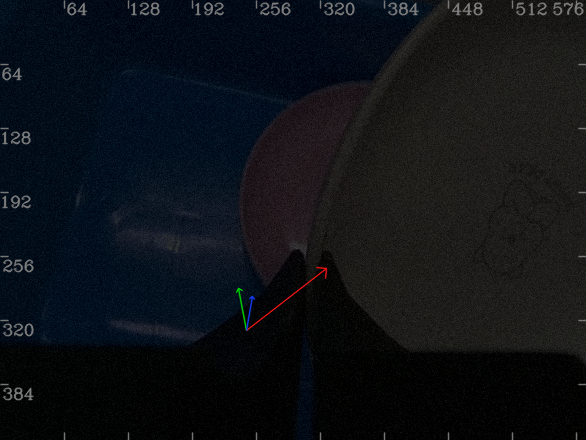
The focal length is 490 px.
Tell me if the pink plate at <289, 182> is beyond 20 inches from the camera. no
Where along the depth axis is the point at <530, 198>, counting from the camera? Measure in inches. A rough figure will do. 7 inches
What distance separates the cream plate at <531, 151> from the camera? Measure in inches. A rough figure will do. 7 inches
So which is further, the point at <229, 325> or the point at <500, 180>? the point at <500, 180>
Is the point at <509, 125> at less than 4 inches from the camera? no
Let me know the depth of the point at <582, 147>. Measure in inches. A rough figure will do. 7 inches
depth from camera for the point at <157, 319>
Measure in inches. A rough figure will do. 15 inches
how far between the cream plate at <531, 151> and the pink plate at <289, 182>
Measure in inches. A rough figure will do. 9 inches
